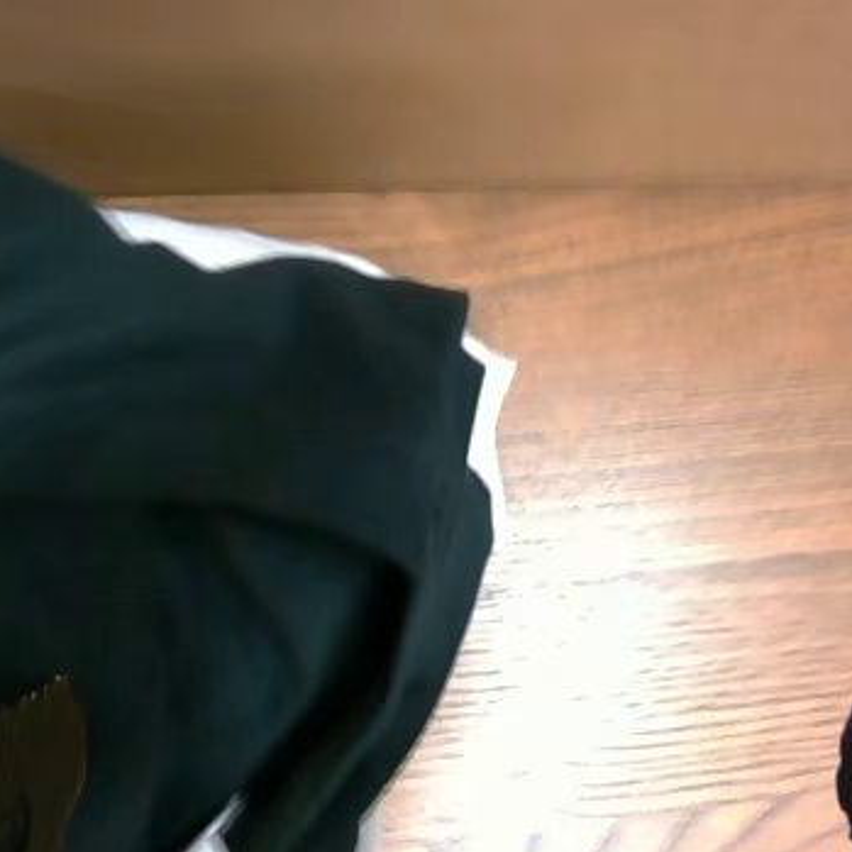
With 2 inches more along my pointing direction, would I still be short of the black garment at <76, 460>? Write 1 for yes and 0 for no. 1
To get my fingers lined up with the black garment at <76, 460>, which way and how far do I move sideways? For the black garment at <76, 460>: 0.084 meters to the left.
